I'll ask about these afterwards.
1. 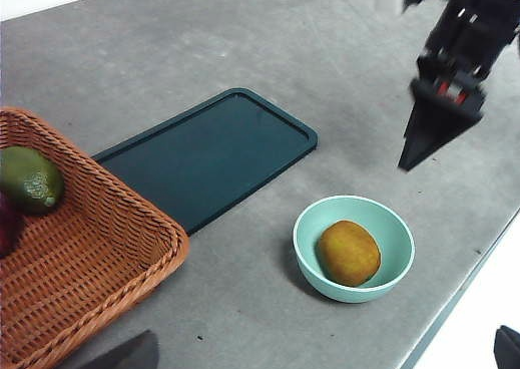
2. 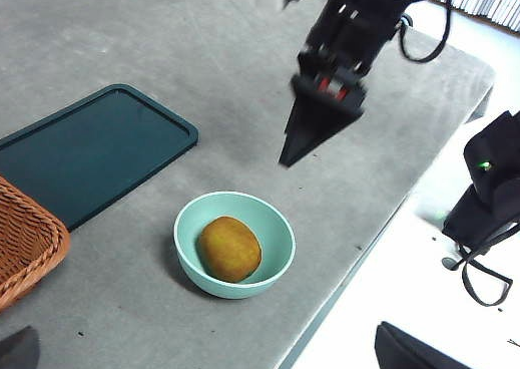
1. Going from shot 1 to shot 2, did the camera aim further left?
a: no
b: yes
a
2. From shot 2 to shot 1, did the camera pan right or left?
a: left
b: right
a
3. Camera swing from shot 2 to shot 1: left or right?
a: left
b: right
a
